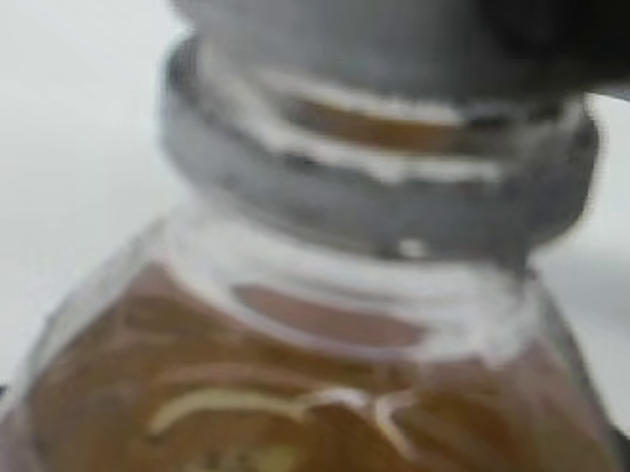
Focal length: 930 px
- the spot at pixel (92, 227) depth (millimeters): 361
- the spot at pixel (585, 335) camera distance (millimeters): 354
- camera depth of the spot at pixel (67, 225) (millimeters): 358
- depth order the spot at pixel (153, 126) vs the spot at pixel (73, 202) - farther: spot at pixel (153, 126)
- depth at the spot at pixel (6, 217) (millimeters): 356
